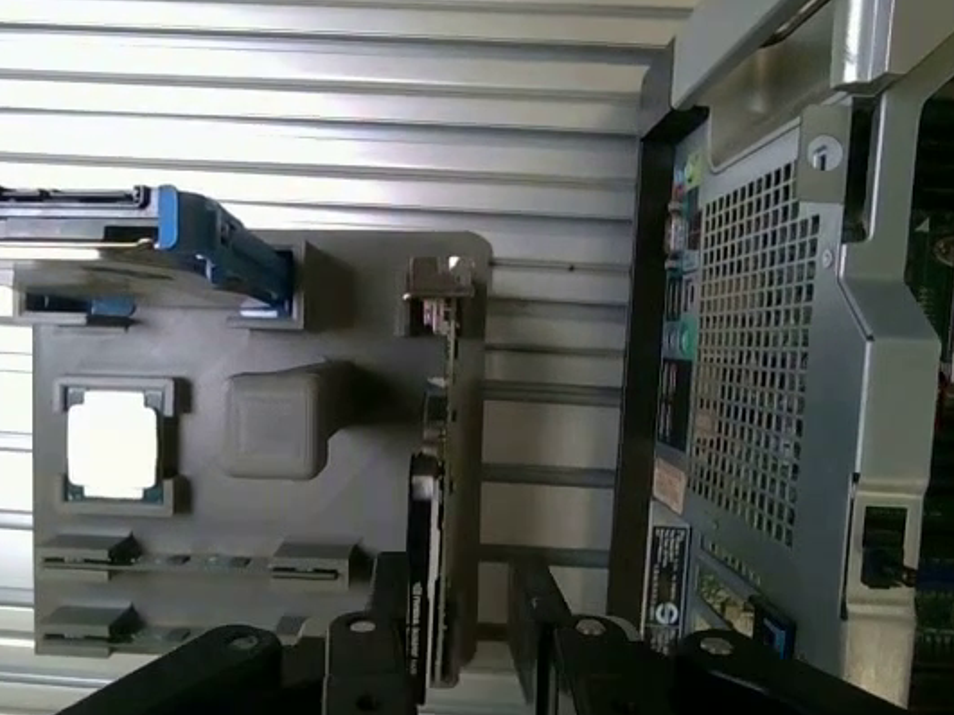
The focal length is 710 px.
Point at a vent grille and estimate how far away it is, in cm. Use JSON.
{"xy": [759, 245], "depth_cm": 22.9}
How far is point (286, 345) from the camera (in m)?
0.336
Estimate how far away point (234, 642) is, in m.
0.103
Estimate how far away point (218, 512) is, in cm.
34.0
